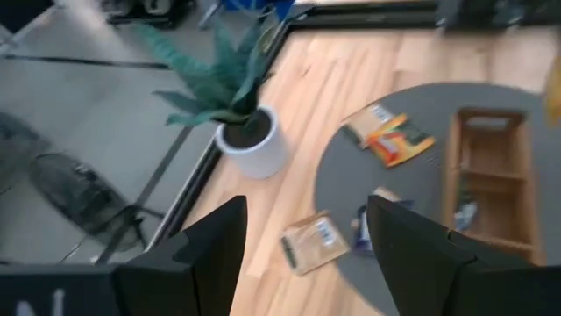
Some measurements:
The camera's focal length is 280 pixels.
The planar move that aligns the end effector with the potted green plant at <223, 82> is 8 centimeters left and 3 centimeters up.
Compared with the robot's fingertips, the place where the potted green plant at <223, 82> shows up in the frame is higher.
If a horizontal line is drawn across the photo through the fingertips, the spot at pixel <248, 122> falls above it.
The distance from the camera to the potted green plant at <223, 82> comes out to 35 centimeters.
